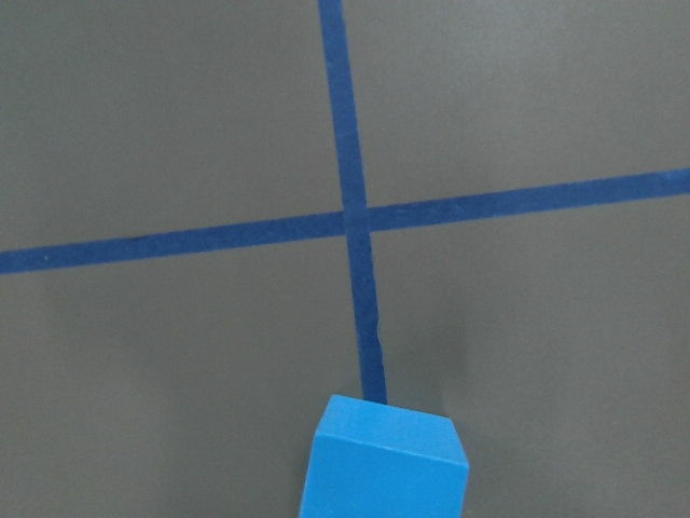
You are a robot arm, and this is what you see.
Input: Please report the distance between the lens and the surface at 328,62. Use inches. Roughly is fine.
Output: Maybe 8 inches.
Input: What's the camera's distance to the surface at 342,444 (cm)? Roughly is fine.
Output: It's 16 centimeters away.
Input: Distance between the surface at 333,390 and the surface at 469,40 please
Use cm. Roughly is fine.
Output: That's roughly 15 centimeters.
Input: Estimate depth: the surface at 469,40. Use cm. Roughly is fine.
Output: That's 20 centimeters.
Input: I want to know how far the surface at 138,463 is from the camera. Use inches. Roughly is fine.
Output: The camera is 8 inches from the surface at 138,463.
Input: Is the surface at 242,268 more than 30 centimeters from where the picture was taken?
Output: No
